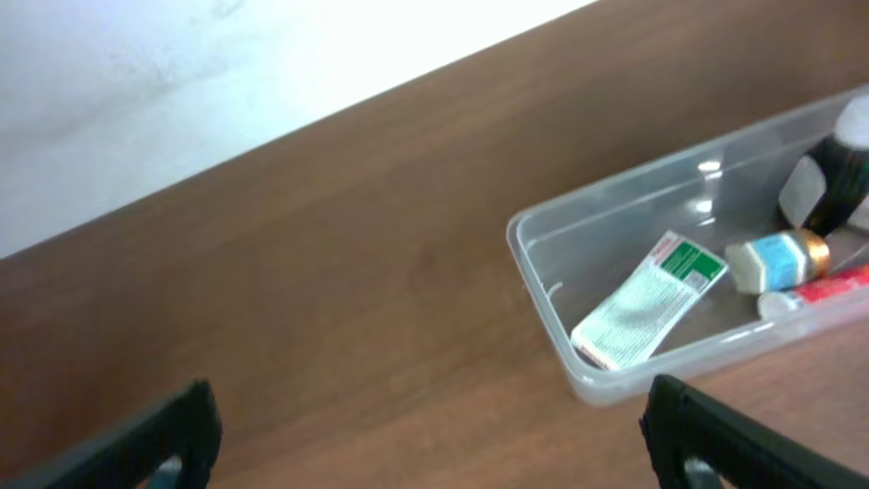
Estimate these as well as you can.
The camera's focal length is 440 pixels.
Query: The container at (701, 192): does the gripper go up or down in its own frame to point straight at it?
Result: down
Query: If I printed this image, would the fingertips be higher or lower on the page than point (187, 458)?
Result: higher
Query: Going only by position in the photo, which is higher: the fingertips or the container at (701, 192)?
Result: the container at (701, 192)
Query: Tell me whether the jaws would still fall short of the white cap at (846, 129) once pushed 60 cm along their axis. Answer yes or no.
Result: no
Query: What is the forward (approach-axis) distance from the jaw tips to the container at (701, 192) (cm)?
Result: 26.3 cm
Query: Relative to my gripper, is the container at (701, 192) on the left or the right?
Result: right
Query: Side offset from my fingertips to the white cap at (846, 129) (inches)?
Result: 11.1 in right
